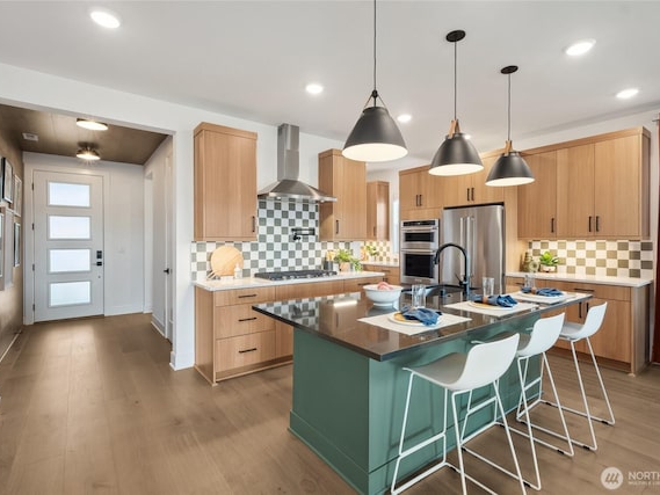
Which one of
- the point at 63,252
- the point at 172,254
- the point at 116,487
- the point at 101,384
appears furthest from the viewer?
the point at 63,252

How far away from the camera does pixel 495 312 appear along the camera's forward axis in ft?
6.59

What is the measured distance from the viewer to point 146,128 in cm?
352

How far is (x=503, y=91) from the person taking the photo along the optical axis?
10.6 ft

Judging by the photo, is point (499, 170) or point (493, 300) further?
point (499, 170)

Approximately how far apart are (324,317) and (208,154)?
7.70ft

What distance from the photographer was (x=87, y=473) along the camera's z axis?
1987mm

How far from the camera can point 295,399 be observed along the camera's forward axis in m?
2.32

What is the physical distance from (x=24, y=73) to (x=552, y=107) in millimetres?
4847

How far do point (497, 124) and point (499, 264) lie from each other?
1.69 meters

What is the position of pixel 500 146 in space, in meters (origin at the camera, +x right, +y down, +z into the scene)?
(2.46, -1.45, 5.03)

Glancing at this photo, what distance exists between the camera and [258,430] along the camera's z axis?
7.89ft

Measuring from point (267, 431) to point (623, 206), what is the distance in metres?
4.01

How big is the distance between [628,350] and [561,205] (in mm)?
1641

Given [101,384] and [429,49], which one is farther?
[101,384]

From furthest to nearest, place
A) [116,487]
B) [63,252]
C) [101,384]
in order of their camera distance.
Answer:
[63,252] → [101,384] → [116,487]

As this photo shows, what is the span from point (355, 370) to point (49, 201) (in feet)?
19.9

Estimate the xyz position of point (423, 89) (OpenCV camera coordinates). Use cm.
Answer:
(87, -145, 324)

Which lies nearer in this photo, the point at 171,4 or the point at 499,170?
the point at 171,4

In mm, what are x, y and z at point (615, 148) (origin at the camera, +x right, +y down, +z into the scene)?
(2974, -1027, 3617)

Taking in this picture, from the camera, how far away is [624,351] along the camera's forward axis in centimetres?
338

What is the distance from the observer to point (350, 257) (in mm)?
4757

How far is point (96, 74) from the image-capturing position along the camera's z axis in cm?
299
